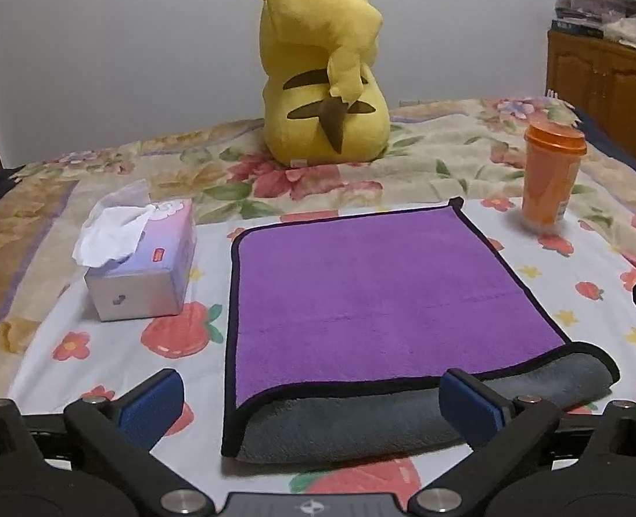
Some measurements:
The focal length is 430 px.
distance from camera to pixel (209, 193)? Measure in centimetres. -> 69.5 centimetres.
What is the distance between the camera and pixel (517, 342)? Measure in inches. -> 13.5 inches.
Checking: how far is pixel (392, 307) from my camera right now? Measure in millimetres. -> 396 millimetres.
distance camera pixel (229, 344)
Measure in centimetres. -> 35.8 centimetres.
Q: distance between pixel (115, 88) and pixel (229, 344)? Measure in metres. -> 1.574 metres.
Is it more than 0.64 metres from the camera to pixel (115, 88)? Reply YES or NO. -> YES.
